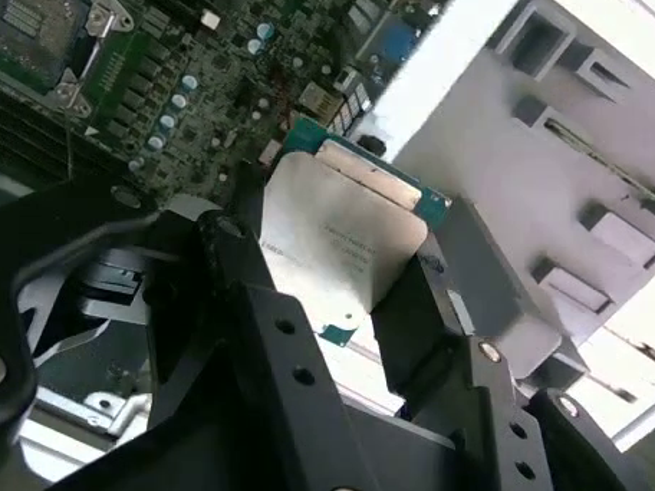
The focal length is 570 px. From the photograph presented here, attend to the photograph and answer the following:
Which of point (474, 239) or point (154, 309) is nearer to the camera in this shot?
point (154, 309)

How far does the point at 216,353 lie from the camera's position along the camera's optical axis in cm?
9.2

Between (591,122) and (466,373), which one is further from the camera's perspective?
(591,122)

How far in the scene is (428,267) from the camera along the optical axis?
150mm

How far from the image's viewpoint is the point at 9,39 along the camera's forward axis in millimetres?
300

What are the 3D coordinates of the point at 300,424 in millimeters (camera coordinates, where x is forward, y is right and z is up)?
(71, -3, -23)

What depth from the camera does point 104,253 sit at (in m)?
0.099

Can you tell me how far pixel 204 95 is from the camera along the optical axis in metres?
0.322

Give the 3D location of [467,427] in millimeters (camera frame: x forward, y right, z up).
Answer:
(98, 24, -31)

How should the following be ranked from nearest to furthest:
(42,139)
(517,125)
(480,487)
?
(480,487), (42,139), (517,125)

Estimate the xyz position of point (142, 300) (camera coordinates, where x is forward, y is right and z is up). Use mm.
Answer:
(108, -36, -11)

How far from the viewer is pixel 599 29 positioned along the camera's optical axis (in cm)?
33.2

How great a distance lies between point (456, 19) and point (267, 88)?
17.0 centimetres

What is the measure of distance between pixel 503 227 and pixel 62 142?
11.13 inches

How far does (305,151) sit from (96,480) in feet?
0.306

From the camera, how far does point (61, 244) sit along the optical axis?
87mm

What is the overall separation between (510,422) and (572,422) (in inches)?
0.82

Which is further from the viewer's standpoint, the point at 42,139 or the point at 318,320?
the point at 42,139

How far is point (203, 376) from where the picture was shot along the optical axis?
9.3 centimetres

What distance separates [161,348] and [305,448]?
4.9 cm

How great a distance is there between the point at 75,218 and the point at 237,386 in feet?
0.134

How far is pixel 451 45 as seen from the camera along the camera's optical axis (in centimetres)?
17.1

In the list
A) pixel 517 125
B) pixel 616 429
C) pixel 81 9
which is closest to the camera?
pixel 81 9
